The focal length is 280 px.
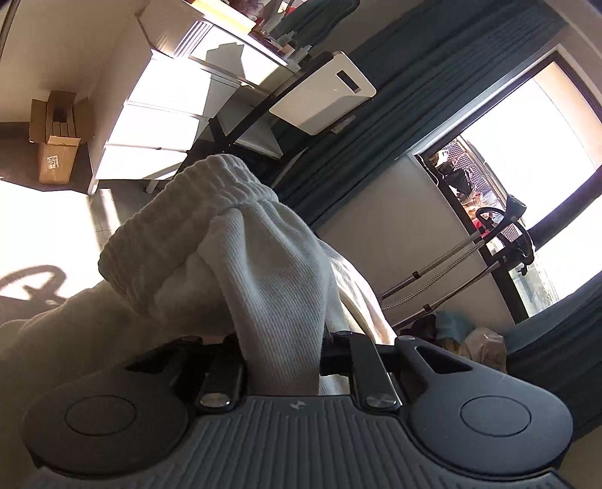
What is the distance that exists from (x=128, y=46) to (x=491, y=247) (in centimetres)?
196.7

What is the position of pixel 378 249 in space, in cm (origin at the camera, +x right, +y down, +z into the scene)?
(47.1, -1.5, 160.6)

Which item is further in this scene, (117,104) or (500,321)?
(500,321)

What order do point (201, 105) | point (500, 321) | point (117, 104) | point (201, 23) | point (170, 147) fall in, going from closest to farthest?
1. point (201, 23)
2. point (117, 104)
3. point (201, 105)
4. point (170, 147)
5. point (500, 321)

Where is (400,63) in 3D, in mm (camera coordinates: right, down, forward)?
(596, -1091, 1289)

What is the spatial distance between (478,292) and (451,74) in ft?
4.074

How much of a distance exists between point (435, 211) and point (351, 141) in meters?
0.624

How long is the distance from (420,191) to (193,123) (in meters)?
1.207

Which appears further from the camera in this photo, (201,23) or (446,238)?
(446,238)

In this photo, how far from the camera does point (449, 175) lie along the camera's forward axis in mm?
1575

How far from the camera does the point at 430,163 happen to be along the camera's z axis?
1538mm

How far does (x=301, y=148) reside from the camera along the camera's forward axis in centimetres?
121.0

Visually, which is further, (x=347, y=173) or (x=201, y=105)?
(x=347, y=173)

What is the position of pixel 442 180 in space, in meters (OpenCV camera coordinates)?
(0.859, -0.425, 1.483)

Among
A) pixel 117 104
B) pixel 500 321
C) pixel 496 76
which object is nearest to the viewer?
pixel 117 104

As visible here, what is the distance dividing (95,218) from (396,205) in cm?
147.8

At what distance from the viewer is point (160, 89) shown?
2.088ft

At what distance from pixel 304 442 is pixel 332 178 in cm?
163.3

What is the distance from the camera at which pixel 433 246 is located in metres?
1.441

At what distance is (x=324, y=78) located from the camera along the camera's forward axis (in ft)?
2.721

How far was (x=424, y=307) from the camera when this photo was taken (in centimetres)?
117.6

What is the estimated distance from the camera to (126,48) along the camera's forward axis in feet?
1.963

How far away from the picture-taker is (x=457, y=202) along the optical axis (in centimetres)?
142.2
